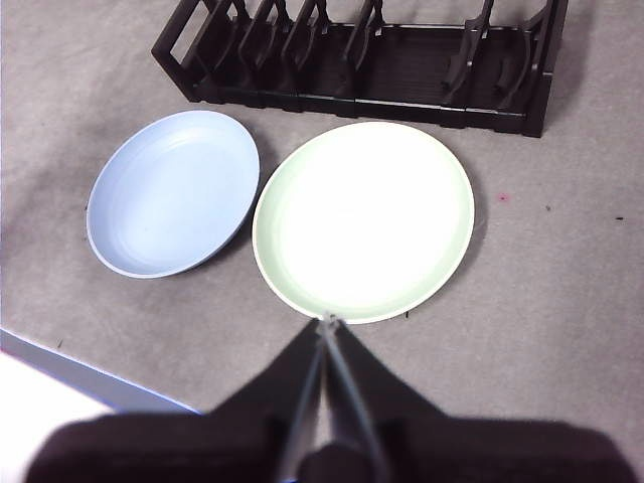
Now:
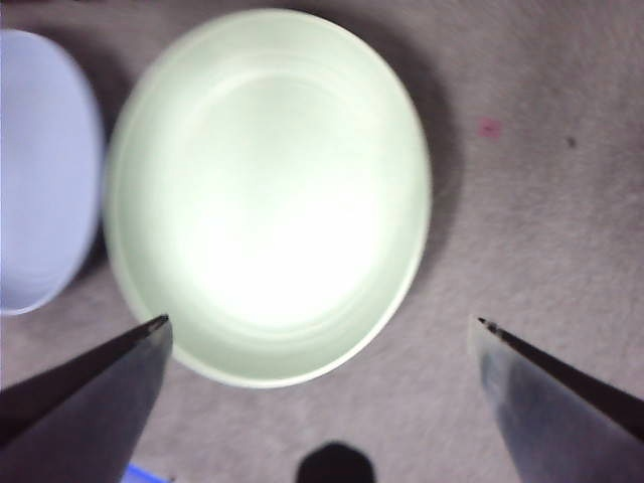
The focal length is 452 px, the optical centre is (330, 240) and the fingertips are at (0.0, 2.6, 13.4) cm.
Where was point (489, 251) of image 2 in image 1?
[503, 260]
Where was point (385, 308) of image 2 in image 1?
[434, 285]
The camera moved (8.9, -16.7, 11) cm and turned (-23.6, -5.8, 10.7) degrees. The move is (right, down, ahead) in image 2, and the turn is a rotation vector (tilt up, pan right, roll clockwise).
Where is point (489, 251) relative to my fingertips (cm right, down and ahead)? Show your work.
In image 1: (503, 260)
Lens distortion: small
Without the rotation = (503, 260) rotated by (23.6, 5.8, -10.7) degrees = (558, 19)
Parallax in y = 19 - 251 = -232 px
Pixels from centre = 19 - 240 = -221 px
Depth = (focal length × move down - pixels from centre × move ahead) / parallax = (452 × (-16.7) - (-221) × 11) / (-232) = (-7548.4 - (-2431)) / (-232) = -5117.4 / (-232) = 22.1 cm
Right of the camera = (x - centre x) × depth / focal length = (489 - 330) × 22.1 / 452 = 7.8 cm
Down from the camera = (y - centre y) × depth / focal length = (251 - 240) × 22.1 / 452 = 0.5 cm
Offset = (right, down, depth) - fingertips = (7.8, 0.5, 22.1) - (0.0, 2.6, 13.4) = (7.8, -2.1, 8.7) cm
Is that point where the fingertips would close? no
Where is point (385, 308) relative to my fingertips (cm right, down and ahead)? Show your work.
In image 1: (434, 285)
Lens distortion: small
Without the rotation = (434, 285) rotated by (23.6, 5.8, -10.7) degrees = (480, 66)
Parallax in y = 66 - 308 = -242 px
Pixels from centre = 66 - 240 = -174 px
Depth = (focal length × move down - pixels from centre × move ahead) / parallax = (452 × (-16.7) - (-174) × 11) / (-242) = (-7548.4 - (-1914)) / (-242) = -5634.4 / (-242) = 23.3 cm
Right of the camera = (x - centre x) × depth / focal length = (385 - 330) × 23.3 / 452 = 2.8 cm
Down from the camera = (y - centre y) × depth / focal length = (308 - 240) × 23.3 / 452 = 3.5 cm
Offset = (right, down, depth) - fingertips = (2.8, 3.5, 23.3) - (0.0, 2.6, 13.4) = (2.8, 0.9, 9.9) cm
Is that point where the fingertips would close? no
